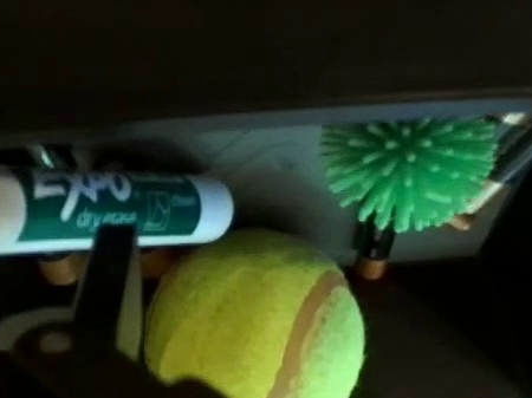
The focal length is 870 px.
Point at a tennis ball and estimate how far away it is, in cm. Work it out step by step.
Location: (252, 325)
Endpoints: (164, 279), (359, 369)
Size in pixels = sqrt((359 - 164)^2 + (369 - 279)^2) = 215 px
Actual size ≈ 5.9 cm
Depth = focal length * actual size / size in pixels = 870 * 5.9 / 215 = 23.9 cm
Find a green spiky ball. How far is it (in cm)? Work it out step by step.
Location: (404, 165)
Endpoints: (328, 180), (490, 171)
Size in pixels = sqrt((490 - 328)^2 + (180 - 171)^2) = 162 px
Actual size ≈ 3.4 cm
Depth = focal length * actual size / size in pixels = 870 * 3.4 / 162 = 18.3 cm
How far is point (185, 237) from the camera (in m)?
0.21
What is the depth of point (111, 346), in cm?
11.6
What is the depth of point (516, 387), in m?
0.27
